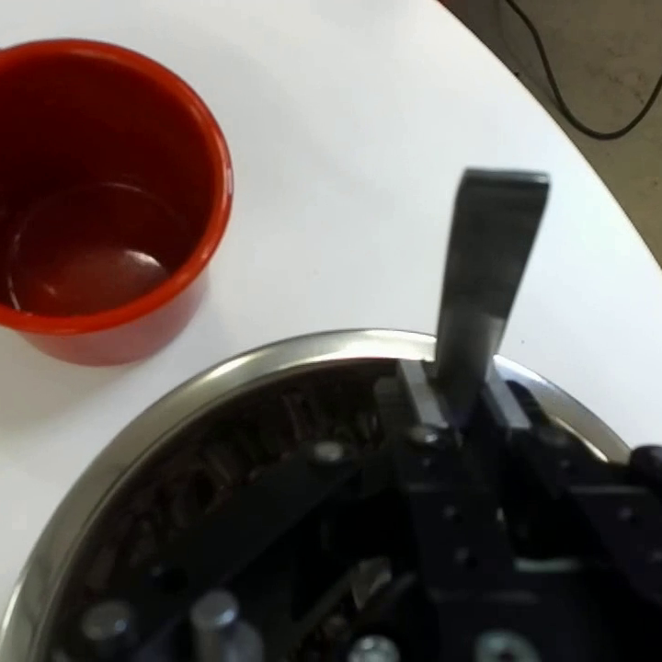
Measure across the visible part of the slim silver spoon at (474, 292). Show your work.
Actual size ≈ 1.5 cm
Endpoints: (442, 284), (514, 302)
Size in the image = √((514 - 442)² + (302 - 284)²) = 74 px
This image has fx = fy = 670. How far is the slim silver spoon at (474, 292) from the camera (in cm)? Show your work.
Depth = focal length · actual size / size in the image = 670 · 1.5 / 74 = 13.6 cm
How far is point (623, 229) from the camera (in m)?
0.312
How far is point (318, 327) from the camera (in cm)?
27.8
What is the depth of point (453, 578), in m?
0.085
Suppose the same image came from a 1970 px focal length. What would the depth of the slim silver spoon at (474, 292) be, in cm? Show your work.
Depth = focal length · actual size / size in the image = 1970 · 1.5 / 74 = 39.9 cm
